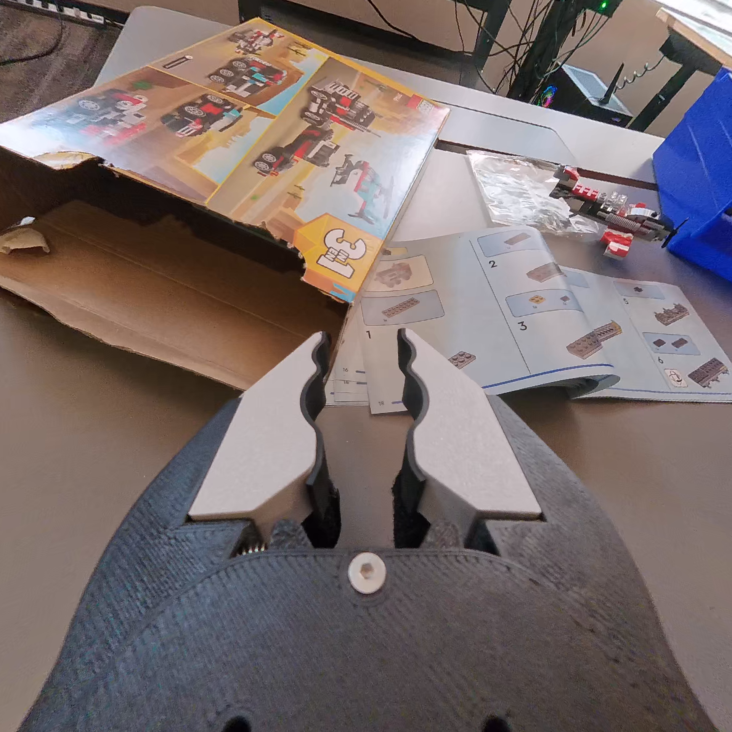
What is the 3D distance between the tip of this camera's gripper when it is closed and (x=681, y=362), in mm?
289

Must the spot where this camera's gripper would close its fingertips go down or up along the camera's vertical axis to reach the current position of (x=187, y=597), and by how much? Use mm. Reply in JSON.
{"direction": "down", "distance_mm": 52}

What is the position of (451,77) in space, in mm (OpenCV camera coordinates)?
(429, -1449, 1541)

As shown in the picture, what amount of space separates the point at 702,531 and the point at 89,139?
0.412 metres

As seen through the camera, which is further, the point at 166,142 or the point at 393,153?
the point at 393,153

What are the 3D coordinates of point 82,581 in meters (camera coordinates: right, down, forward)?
(-0.108, 0.082, 0.117)

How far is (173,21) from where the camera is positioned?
0.328m

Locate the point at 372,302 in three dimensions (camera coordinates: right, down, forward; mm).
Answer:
(5, -44, 214)

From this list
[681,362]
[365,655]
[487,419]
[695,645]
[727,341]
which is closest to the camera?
[365,655]

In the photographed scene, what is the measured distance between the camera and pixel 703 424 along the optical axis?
234 mm

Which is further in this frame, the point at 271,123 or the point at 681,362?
the point at 681,362

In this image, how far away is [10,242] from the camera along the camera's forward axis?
0.518 ft

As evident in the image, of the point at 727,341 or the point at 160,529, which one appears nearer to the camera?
the point at 160,529

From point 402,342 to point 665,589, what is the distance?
20.3 centimetres

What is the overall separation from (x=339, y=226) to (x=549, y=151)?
1.312 ft

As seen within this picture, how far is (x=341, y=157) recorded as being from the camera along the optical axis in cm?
20.3

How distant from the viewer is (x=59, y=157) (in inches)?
5.68

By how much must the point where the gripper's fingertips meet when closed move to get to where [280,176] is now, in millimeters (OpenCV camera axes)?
(-50, -94, 26)

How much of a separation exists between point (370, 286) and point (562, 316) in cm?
12.6

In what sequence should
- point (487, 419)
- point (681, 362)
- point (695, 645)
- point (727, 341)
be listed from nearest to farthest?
point (487, 419) < point (695, 645) < point (681, 362) < point (727, 341)

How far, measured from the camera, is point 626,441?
20.9 centimetres

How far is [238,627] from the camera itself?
45 millimetres

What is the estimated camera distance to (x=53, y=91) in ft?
4.409

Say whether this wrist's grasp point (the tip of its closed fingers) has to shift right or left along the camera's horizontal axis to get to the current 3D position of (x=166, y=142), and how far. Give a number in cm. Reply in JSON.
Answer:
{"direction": "left", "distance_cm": 11.0}

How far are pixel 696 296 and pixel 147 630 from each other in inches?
18.78

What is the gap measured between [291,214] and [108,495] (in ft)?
0.518

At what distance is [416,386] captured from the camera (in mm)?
101
